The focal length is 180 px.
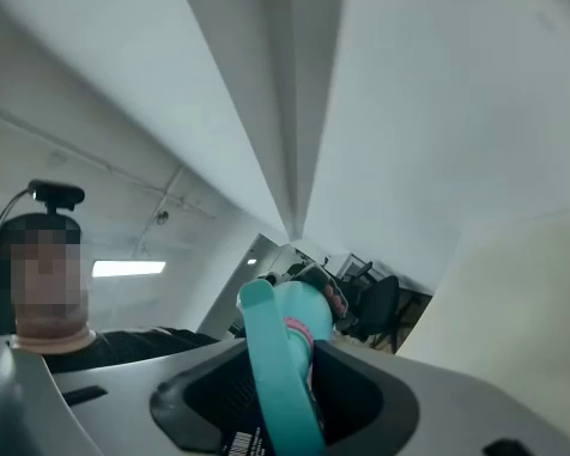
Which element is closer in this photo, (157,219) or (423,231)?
(423,231)

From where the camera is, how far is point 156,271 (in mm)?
2293

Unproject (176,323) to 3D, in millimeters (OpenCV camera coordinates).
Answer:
(-2526, 2153, 3412)

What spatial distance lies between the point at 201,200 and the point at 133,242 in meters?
1.274

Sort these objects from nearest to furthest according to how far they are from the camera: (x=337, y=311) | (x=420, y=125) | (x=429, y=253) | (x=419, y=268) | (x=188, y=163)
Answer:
(x=337, y=311), (x=420, y=125), (x=429, y=253), (x=419, y=268), (x=188, y=163)

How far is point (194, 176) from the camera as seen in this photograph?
8.163 feet

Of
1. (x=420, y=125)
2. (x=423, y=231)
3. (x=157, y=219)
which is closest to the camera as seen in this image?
(x=420, y=125)

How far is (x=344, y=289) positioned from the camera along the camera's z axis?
61.91 inches

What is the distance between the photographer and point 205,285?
3492 millimetres

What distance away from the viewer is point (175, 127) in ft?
2.492

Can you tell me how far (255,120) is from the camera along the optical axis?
1.542ft

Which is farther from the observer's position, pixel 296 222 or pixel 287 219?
pixel 296 222

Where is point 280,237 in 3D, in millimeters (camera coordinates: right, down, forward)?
(-81, 185, 3517)

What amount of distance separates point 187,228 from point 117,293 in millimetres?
1783

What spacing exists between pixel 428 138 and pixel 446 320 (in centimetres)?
44.8

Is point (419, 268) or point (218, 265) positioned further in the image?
point (218, 265)

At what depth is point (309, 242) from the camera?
10.795 ft

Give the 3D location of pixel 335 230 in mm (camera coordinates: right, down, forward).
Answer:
(423, 15, 1473)

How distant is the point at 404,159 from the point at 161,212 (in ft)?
8.983

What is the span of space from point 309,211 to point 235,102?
3.789ft

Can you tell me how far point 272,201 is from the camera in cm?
107.8

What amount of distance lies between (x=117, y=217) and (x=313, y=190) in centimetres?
240.2

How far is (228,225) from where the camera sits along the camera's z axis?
3610mm
